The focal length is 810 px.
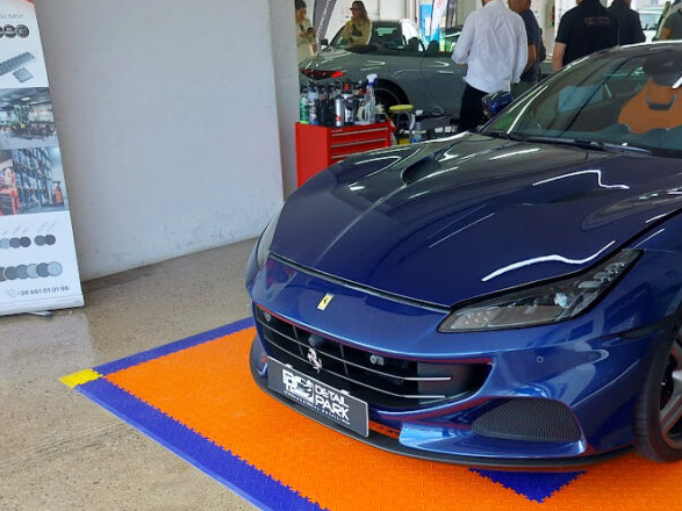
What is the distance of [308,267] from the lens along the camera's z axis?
8.14 ft

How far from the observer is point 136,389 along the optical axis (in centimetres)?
322

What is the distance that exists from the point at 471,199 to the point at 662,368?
0.78 metres

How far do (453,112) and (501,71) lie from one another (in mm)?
2972

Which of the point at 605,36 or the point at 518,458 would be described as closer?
the point at 518,458

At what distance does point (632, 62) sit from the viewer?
3.29 m

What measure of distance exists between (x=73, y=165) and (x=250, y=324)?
4.67ft

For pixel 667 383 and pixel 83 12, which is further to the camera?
pixel 83 12

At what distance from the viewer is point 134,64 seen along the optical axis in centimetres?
463

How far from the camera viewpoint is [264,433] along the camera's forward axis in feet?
9.16

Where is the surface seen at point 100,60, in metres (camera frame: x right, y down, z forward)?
(-1.26, -1.02, 4.50)

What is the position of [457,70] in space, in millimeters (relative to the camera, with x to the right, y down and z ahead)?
(1301, -2050, 9149)

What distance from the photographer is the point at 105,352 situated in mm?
3623

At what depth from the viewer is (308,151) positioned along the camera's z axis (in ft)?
17.9

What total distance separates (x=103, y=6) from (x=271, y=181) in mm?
1439

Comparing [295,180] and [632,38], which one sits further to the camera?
[632,38]

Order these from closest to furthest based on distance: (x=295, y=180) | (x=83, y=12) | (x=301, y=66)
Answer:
(x=83, y=12) → (x=295, y=180) → (x=301, y=66)

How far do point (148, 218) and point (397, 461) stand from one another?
278 cm

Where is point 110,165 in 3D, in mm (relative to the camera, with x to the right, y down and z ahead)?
(-1261, -488, 4637)

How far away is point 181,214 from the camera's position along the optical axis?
16.5 feet

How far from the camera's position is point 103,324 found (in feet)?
13.0

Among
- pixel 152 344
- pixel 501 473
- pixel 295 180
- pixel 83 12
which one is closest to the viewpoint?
pixel 501 473

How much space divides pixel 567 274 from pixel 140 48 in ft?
10.7
